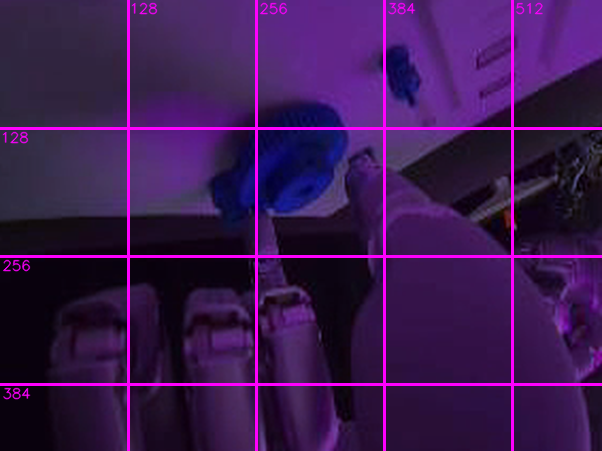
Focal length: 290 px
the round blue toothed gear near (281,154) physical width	42 mm
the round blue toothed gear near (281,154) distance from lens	126 mm
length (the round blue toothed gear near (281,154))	74 mm
